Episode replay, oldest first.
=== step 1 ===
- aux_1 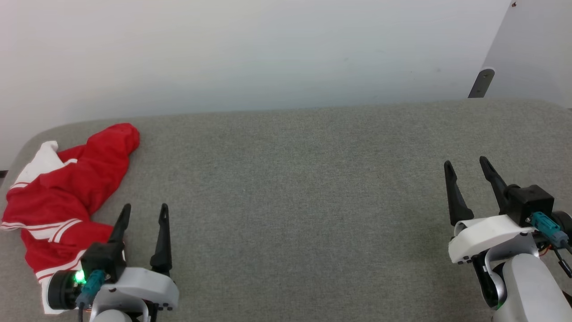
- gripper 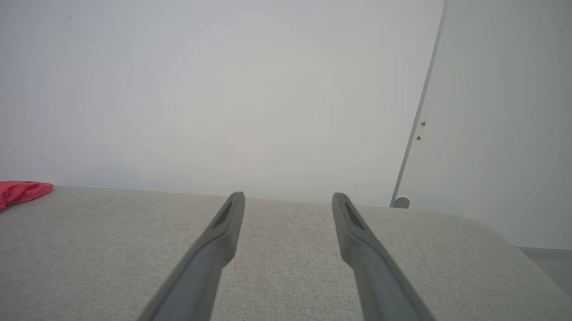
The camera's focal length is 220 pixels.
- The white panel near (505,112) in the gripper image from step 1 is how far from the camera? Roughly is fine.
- 52 centimetres
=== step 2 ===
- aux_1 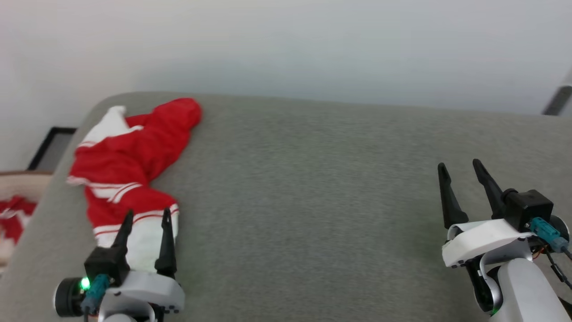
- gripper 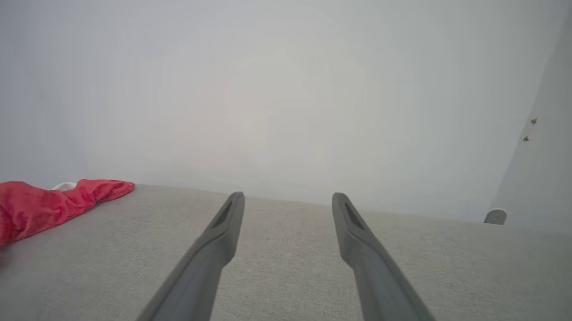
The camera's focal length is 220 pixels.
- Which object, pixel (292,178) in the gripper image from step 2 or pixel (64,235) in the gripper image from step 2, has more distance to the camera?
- pixel (292,178) in the gripper image from step 2
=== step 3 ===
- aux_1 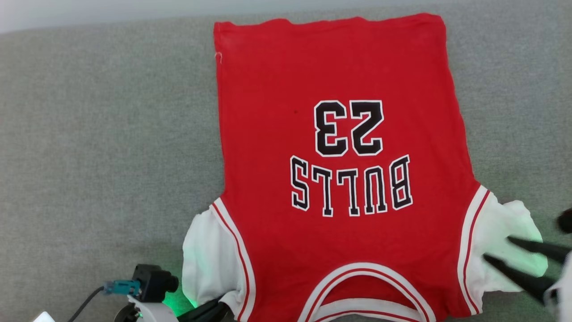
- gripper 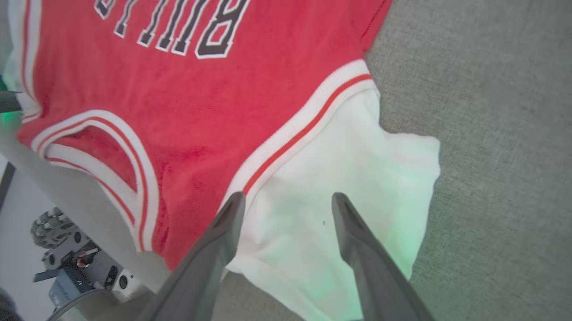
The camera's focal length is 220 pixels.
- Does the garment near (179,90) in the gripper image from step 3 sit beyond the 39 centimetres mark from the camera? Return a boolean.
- false
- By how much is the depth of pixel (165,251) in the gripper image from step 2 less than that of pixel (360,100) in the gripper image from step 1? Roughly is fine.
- 20 centimetres
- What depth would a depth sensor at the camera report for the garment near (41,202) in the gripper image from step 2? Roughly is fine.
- 37 centimetres
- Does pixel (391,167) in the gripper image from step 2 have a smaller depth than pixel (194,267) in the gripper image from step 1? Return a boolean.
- false
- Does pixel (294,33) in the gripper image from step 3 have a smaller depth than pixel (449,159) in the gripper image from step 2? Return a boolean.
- true
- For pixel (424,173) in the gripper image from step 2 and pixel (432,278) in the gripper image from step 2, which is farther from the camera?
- pixel (424,173) in the gripper image from step 2
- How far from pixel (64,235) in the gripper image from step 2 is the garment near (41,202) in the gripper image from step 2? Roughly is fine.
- 8 centimetres
